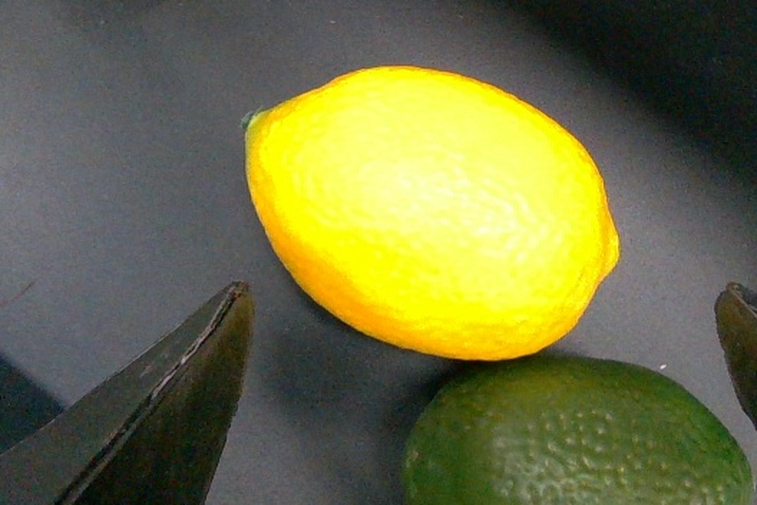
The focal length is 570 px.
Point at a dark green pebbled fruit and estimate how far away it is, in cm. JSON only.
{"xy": [577, 445], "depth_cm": 12.1}
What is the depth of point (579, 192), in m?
0.124
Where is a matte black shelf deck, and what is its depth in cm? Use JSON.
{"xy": [119, 111], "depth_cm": 17.3}
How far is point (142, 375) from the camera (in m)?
0.074
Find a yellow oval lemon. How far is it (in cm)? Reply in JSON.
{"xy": [429, 210], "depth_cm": 11.6}
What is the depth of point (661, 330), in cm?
17.0
